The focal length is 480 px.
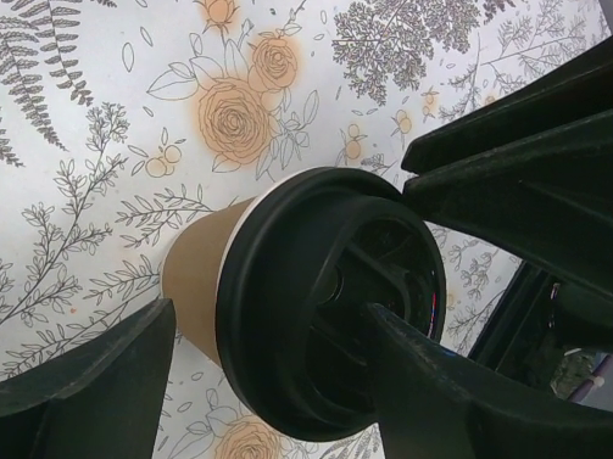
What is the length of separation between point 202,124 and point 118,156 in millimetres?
44

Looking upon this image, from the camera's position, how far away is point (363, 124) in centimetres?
29.1

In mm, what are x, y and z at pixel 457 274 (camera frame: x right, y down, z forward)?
(106, 32, 343)

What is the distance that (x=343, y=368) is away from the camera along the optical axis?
0.459 feet

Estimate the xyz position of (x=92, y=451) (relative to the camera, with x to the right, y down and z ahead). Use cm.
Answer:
(-3.7, 3.8, 7.8)

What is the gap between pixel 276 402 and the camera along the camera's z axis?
0.13 metres

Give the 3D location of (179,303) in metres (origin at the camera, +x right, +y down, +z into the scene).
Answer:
(-0.050, 0.029, 0.183)

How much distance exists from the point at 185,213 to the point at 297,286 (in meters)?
0.11

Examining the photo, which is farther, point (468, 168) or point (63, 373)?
point (468, 168)

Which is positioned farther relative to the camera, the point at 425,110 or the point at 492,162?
the point at 425,110

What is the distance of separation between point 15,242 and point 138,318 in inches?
3.79

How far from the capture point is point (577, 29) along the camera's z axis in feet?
1.43

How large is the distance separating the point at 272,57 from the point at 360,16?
7.1cm

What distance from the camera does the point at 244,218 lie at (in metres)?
0.14

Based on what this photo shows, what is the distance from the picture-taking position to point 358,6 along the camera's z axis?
0.950 feet

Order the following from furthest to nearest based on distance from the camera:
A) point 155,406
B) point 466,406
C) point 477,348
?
point 477,348 > point 155,406 > point 466,406

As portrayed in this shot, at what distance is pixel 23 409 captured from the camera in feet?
0.20

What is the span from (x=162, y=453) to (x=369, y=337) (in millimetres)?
140

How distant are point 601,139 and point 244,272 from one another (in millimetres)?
99

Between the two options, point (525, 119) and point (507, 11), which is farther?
point (507, 11)

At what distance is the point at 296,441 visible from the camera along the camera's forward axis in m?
0.26

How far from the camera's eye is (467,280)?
34.9 cm

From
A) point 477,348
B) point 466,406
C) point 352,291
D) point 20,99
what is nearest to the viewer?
point 466,406
